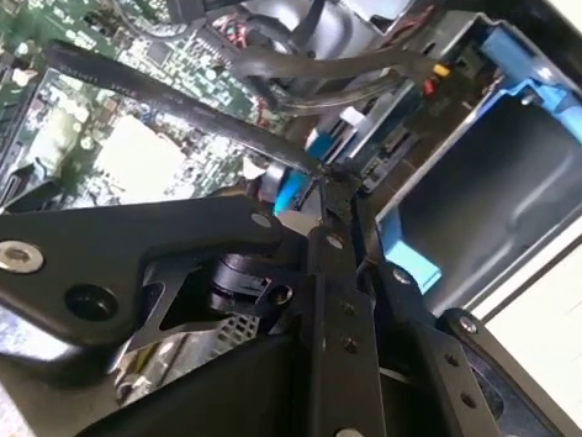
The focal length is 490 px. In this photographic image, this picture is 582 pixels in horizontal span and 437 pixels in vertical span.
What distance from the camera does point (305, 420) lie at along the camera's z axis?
0.07 meters

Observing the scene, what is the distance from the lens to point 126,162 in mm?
319

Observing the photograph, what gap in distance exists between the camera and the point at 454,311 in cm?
11.3

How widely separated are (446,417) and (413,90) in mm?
115

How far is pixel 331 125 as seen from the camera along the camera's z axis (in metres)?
0.22

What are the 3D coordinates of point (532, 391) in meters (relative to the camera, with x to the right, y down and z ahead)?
(0.049, 0.036, 0.096)

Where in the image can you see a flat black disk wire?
(164, 94)

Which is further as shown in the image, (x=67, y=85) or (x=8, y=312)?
(x=67, y=85)

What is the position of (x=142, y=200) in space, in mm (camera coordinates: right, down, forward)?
(-98, -12, 332)

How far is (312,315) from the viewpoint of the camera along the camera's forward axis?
85 millimetres

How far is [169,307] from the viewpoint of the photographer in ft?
0.33

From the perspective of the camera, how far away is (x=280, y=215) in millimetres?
126

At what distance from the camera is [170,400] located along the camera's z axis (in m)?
0.07

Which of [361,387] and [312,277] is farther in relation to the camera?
[312,277]

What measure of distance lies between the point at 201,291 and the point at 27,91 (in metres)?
0.26

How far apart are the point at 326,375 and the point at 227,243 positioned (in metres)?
0.04

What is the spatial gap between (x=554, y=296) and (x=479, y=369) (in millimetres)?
292

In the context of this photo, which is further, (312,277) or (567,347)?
(567,347)

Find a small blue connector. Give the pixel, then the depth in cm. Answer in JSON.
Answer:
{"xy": [286, 191], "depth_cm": 21.7}
